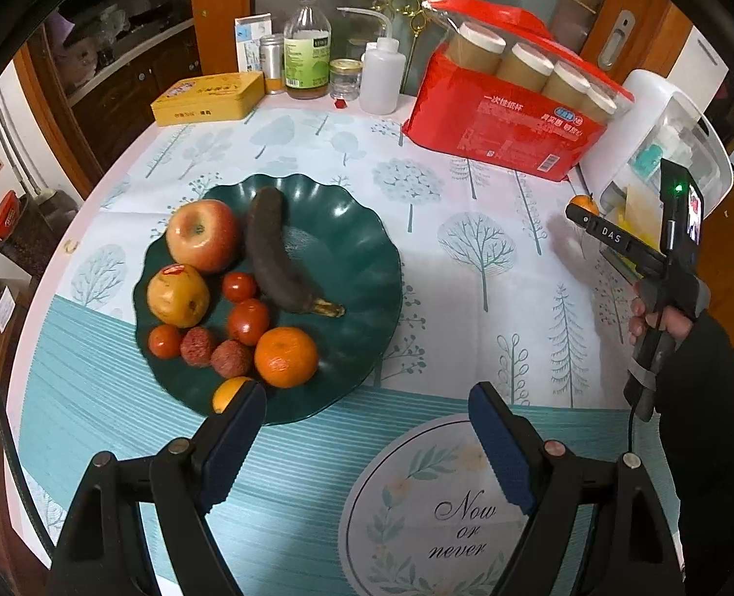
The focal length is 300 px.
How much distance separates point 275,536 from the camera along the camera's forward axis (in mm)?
169

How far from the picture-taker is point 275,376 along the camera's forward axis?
194 mm

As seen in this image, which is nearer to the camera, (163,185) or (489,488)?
(489,488)

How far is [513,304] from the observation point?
286 mm

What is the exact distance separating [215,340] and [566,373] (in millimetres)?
337

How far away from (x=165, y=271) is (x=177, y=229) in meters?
0.04

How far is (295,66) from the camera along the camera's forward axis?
1.162 feet

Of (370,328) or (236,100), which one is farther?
(236,100)

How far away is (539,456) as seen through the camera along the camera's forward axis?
0.225ft

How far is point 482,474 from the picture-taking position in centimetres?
20.9

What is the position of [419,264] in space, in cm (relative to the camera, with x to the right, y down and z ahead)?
(5.1, -3.3, 29.1)

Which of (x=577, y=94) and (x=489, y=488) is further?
(x=577, y=94)

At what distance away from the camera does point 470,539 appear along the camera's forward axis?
0.18 metres

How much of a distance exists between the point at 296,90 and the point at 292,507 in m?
0.55

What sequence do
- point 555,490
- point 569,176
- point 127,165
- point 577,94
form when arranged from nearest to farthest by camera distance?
point 555,490, point 577,94, point 127,165, point 569,176

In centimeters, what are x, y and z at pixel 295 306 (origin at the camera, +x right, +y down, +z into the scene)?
(-5.5, 0.6, 22.8)

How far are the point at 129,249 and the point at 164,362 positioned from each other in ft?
0.54

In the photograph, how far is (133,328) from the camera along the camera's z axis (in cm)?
22.4

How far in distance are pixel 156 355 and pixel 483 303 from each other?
11.72 inches

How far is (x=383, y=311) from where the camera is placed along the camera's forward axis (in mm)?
241

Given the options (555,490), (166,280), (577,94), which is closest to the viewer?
(555,490)

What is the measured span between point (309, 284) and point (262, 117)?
0.32m

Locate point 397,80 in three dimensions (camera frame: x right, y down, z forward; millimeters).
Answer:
(47, -329, 365)
